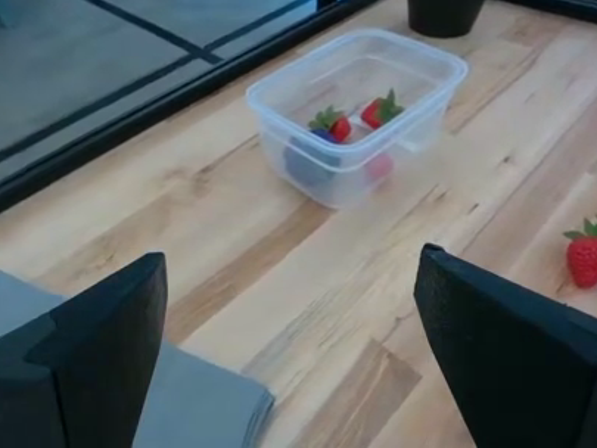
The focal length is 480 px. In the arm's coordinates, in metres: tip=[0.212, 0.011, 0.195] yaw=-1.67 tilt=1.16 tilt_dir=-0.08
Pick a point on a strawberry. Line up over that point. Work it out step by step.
Strawberry: pixel (594, 255)
Where the gripper would land: below the image
Offset right in the image ~ 0.228 m
Offset up in the image ~ 0.141 m
Image right, in the arm's axes = (cos(yaw), sin(yaw)) = (cos(-1.67), sin(-1.67)) = (-0.099, -0.995)
Image up, in the arm's axes = (-sin(yaw), cos(yaw)) = (0.995, -0.099)
Move = offset right * image right + offset up * image up = 0.228 * (-0.099, -0.995) + 0.141 * (0.995, -0.099) = (0.118, -0.241) m
Target = tip + move = (0.212, 0.011) + (0.118, -0.241) = (0.330, -0.230) m
Length of the move = sqrt(0.118**2 + (-0.241)**2) = 0.268 m
Lined up already (within 0.02 m)? 0.268 >= 0.02, so no
